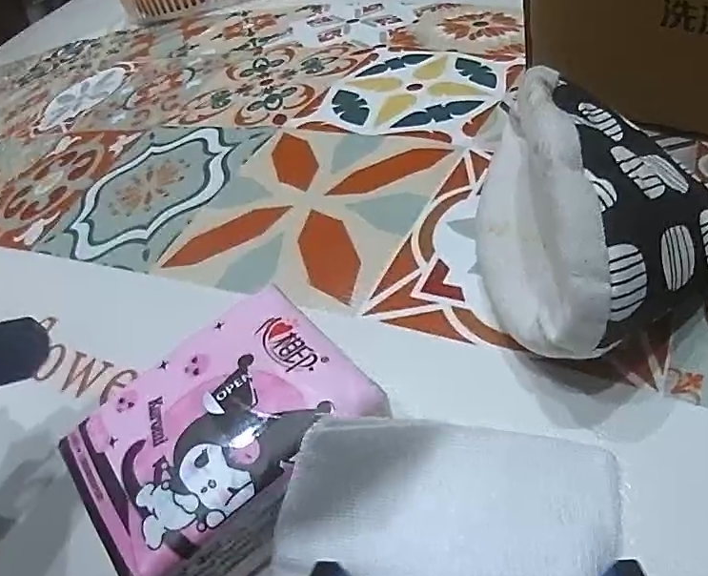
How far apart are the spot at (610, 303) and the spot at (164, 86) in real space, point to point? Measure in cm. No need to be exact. 34 cm
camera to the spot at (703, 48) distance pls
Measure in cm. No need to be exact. 19 cm
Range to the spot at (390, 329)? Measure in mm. 169 mm
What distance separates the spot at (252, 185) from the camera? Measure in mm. 241 mm
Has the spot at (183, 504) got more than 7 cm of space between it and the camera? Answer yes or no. yes
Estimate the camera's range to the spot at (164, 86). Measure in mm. 362 mm
